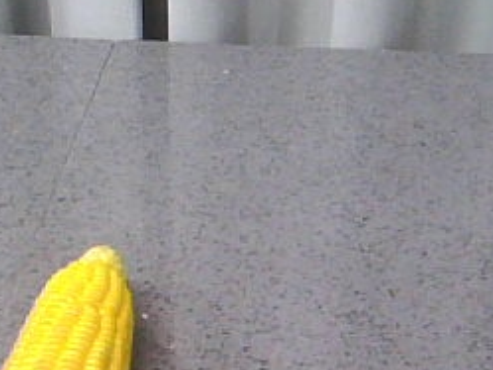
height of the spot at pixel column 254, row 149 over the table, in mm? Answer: 0
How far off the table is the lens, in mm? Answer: 276
